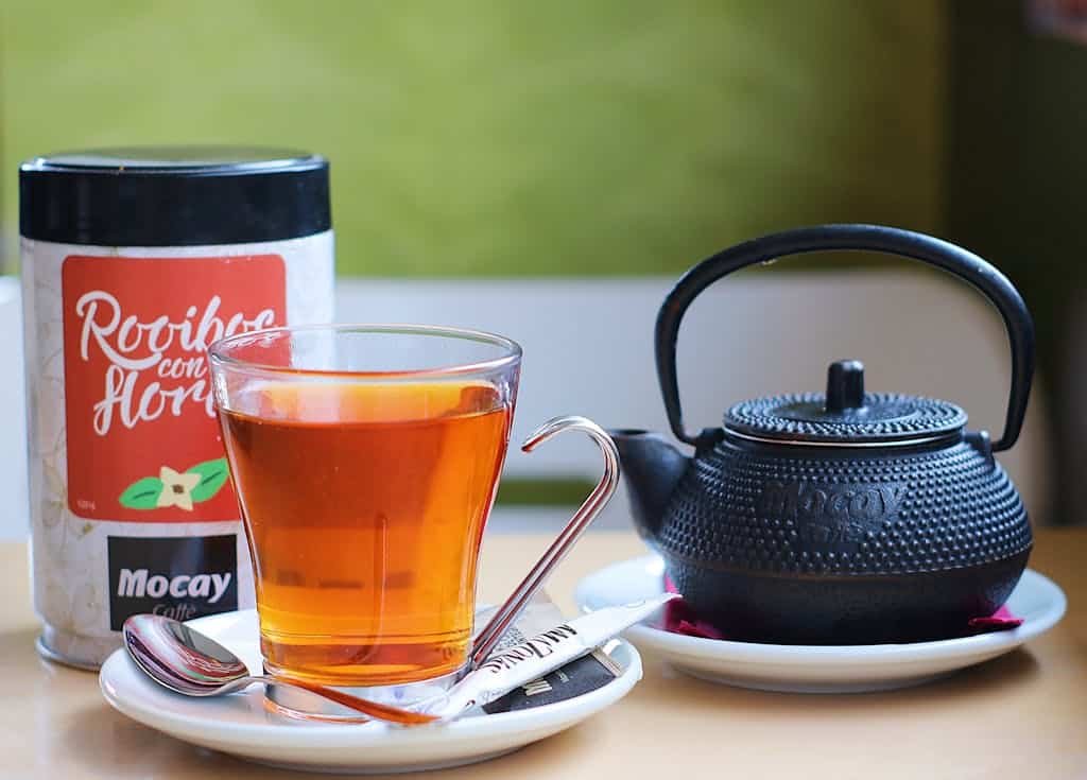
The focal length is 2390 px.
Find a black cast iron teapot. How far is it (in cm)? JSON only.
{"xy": [834, 483], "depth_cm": 70.7}
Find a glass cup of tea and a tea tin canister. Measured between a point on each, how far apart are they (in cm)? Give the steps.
Glass cup of tea: pixel (372, 495), depth ≈ 65.0 cm
Tea tin canister: pixel (150, 368), depth ≈ 72.5 cm
Difference across the image ≈ 8.1 cm
Depth difference = 72.5 - 65.0 = 7.5 cm
Total distance = √(difference across the image² + depth difference²) = √(8.1² + 7.5²) = 11.0 cm
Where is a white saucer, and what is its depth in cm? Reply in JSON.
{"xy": [817, 659], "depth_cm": 68.9}
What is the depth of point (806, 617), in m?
0.70
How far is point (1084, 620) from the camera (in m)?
0.79
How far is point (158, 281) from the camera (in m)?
0.72
